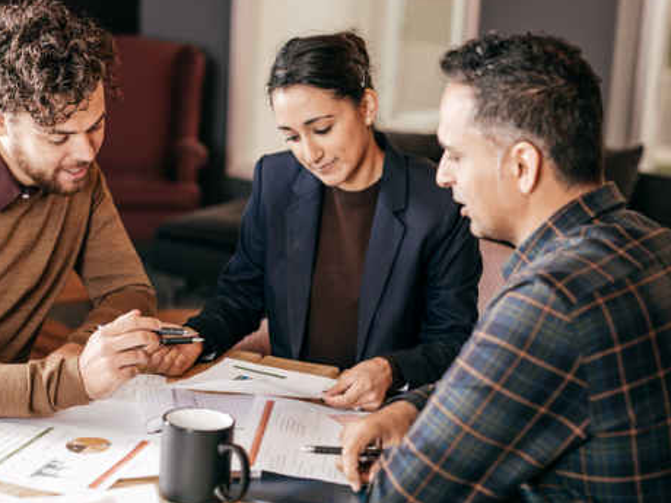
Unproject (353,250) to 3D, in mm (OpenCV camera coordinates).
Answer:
(41, -3, 2020)

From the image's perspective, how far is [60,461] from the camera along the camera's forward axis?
128 cm

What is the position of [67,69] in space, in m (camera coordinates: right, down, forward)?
(-0.49, -0.34, 1.62)

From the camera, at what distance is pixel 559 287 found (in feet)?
3.57

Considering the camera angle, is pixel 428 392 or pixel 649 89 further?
pixel 649 89

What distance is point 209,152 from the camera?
5444mm

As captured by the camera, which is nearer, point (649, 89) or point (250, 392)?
point (250, 392)

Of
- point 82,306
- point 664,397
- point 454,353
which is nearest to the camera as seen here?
point 664,397

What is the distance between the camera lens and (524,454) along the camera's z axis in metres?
1.12

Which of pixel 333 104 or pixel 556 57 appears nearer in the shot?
pixel 556 57

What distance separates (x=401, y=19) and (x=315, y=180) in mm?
3202

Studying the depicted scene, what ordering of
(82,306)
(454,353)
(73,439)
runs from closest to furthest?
1. (73,439)
2. (454,353)
3. (82,306)

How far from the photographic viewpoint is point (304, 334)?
2035 mm

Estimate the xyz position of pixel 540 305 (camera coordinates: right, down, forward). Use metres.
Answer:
(0.25, 0.06, 1.09)

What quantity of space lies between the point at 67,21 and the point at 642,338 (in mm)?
1188

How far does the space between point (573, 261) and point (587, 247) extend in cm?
5

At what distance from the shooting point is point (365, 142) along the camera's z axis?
1951mm

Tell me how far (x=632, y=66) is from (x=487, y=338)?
3659 millimetres

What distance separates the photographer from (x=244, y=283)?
2083mm

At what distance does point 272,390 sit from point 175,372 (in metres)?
0.20

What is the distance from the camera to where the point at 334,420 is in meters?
1.49

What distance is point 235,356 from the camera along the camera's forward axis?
5.94 feet

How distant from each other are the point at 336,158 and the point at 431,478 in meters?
0.92
